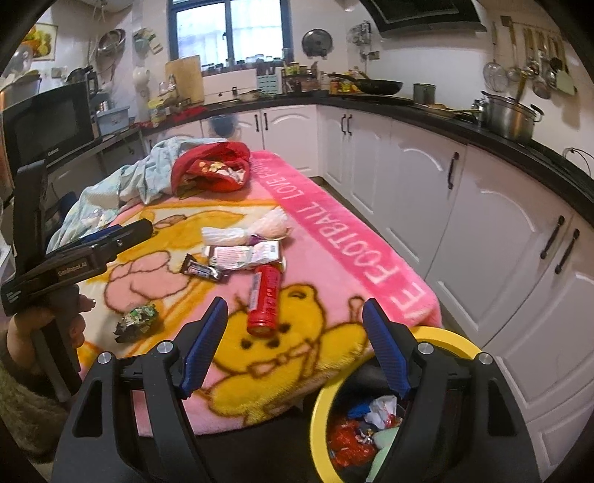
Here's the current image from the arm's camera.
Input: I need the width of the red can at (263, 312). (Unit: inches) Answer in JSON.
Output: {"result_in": 1.3}
